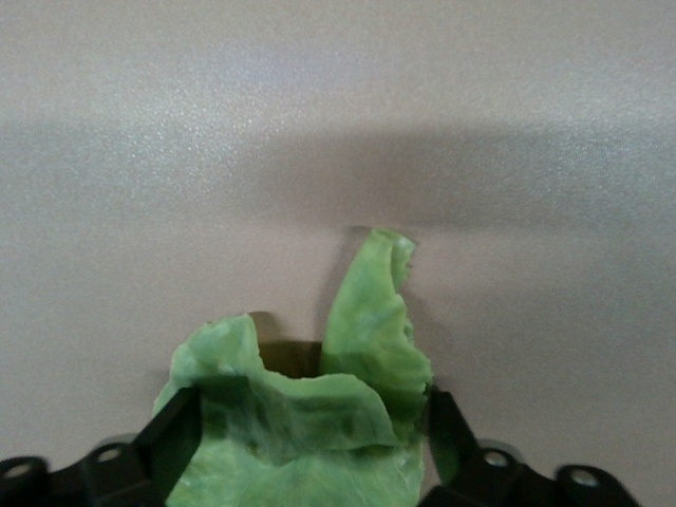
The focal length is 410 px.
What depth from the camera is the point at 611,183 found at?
13.0 cm

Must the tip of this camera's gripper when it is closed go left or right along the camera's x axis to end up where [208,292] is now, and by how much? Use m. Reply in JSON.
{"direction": "left", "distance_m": 0.036}

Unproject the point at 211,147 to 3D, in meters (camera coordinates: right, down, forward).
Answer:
(-0.042, -0.036, 0.131)

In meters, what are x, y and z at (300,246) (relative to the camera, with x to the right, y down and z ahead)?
(-0.014, -0.004, 0.138)

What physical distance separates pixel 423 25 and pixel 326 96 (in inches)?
1.37

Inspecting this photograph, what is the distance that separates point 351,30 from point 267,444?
0.457 feet

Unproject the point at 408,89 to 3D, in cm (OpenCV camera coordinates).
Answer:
(2.0, -5.2, 12.5)

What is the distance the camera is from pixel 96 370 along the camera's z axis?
0.152 m

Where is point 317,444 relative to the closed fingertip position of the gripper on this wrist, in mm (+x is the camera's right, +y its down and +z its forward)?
(2, 0, -27)

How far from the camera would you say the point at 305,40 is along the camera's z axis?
12.2 cm

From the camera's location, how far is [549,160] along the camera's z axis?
0.422 ft

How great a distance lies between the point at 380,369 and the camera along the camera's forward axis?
0.428ft

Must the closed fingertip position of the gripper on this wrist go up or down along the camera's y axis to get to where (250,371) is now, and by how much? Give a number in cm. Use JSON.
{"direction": "up", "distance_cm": 2.6}

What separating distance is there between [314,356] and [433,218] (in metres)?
0.064

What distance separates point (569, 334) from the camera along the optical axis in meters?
0.142

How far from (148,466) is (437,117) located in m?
0.134

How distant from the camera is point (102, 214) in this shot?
137mm

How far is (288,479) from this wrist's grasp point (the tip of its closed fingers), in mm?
26

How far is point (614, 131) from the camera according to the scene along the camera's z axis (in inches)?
4.96

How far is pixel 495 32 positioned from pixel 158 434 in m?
0.156

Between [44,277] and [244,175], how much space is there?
0.081m

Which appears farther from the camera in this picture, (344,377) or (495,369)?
(495,369)

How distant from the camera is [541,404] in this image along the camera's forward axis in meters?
0.149

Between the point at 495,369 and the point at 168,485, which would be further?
the point at 495,369
